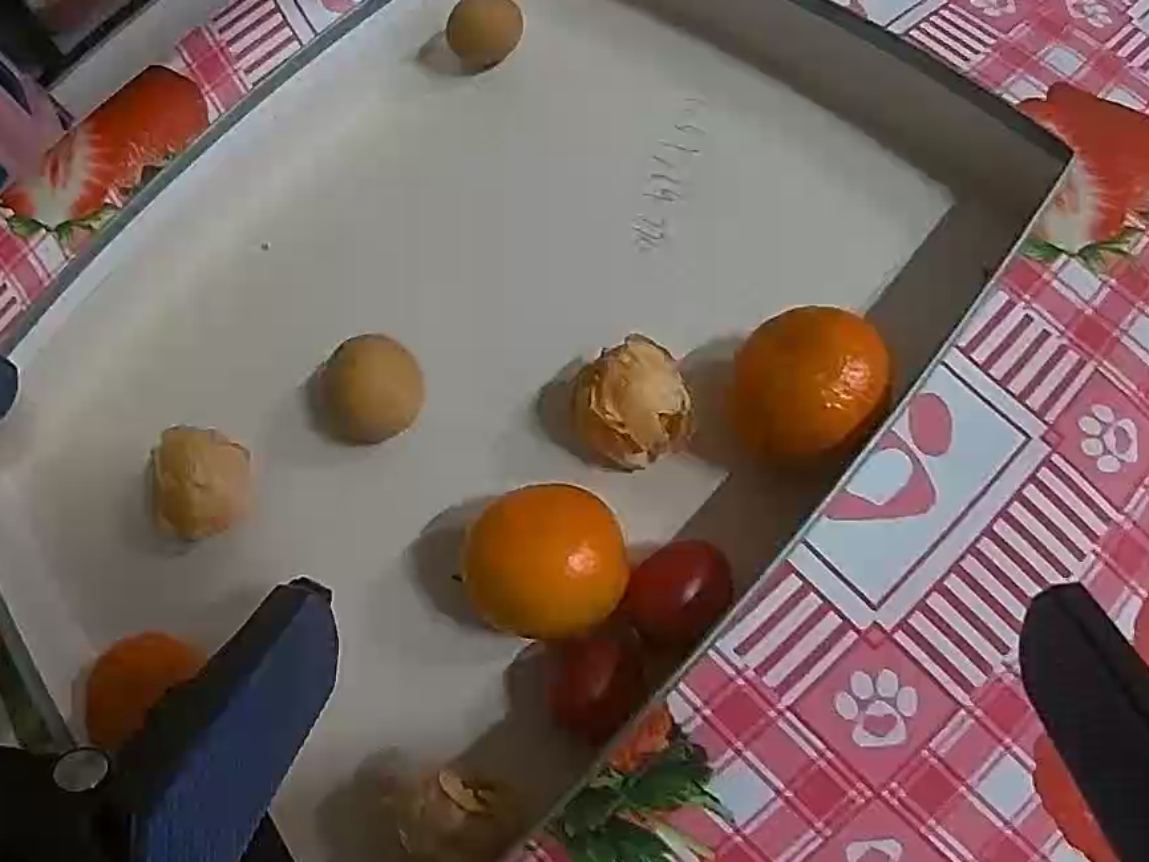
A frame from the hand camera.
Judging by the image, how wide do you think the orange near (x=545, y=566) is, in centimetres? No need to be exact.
4 cm.
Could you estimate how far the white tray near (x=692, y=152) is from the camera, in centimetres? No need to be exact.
24 cm.
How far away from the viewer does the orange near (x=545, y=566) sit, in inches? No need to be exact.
6 in.
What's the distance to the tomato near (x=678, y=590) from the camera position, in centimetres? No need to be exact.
17 cm.
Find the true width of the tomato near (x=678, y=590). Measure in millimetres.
25 mm.
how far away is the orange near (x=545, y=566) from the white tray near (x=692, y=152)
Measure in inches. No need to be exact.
5 in.
